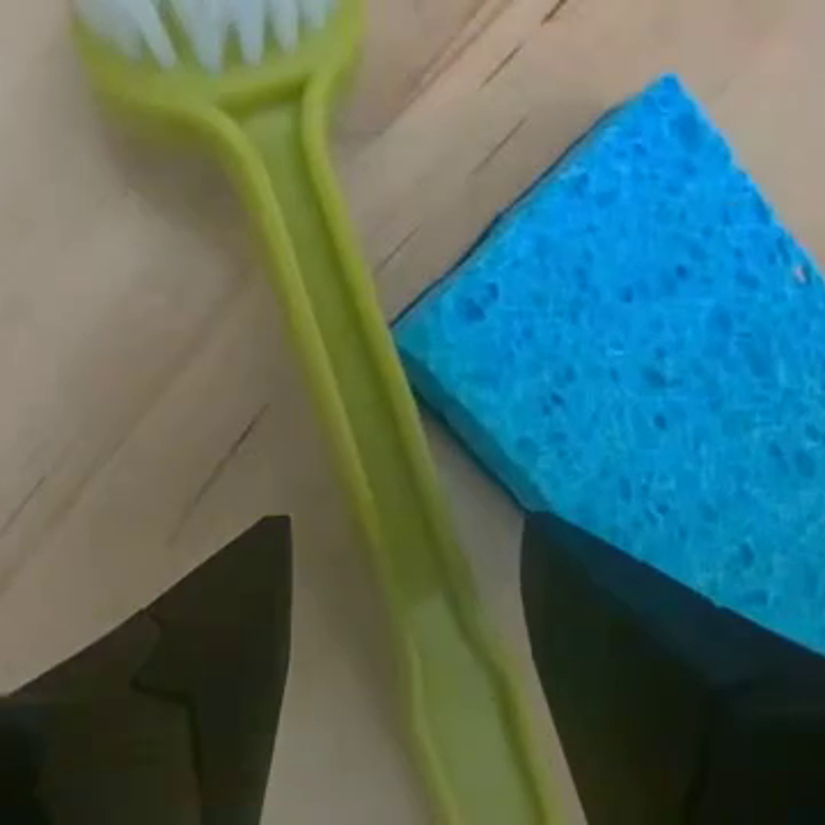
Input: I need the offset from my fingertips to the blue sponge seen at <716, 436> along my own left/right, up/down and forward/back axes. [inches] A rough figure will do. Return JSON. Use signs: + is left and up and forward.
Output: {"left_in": -2, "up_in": 0, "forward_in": 1}
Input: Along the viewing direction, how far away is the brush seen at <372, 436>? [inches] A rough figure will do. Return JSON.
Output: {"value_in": 4}
